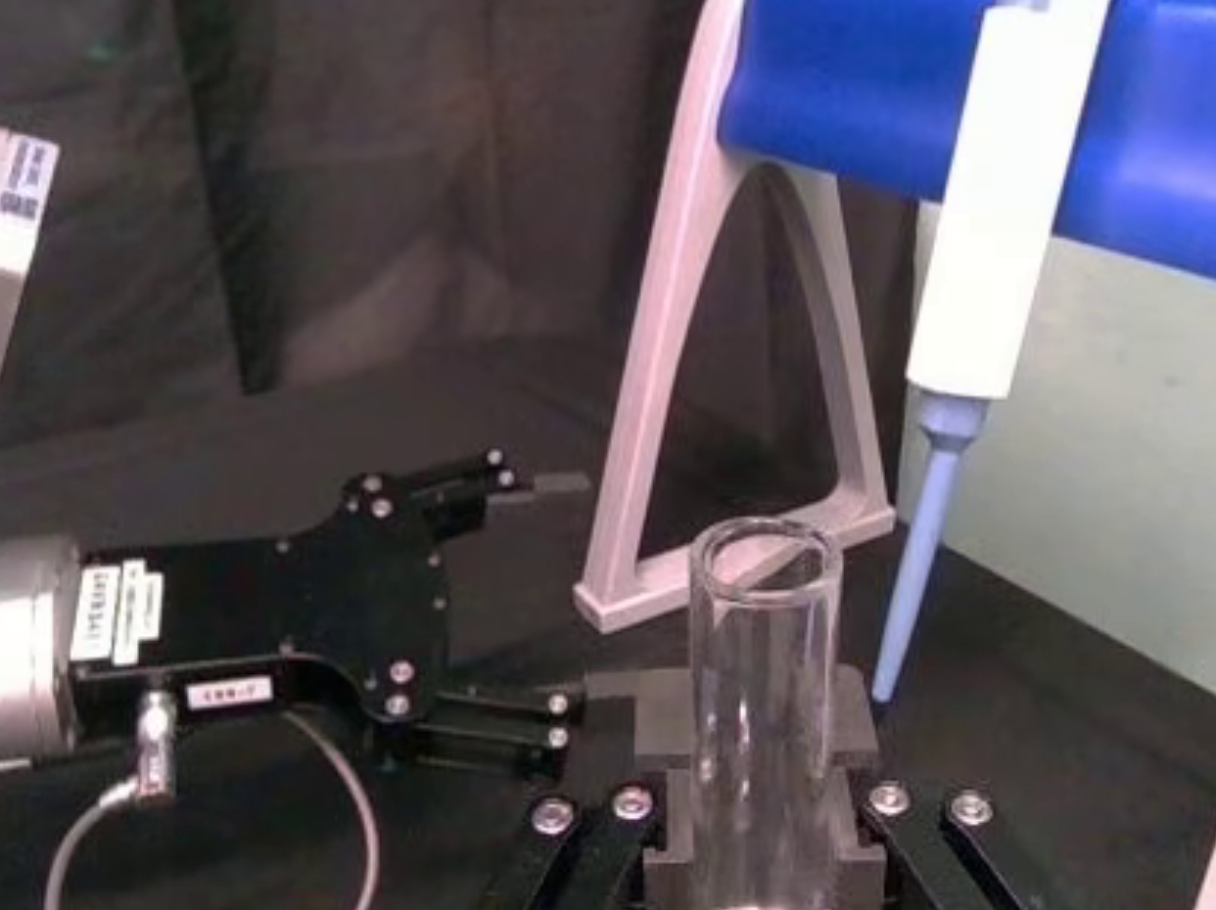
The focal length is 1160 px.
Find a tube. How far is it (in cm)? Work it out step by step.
Position in the image: (765, 656)
Opposite edges: (697, 729), (829, 729)
Span in the image = 829 - 697 = 132 px
Actual span ≈ 1.6 cm
Depth = focal length × actual span / span in the image = 1160 × 1.6 / 132 = 14.1 cm
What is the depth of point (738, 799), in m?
0.135
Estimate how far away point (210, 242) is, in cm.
68.9
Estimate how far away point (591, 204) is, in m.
0.802
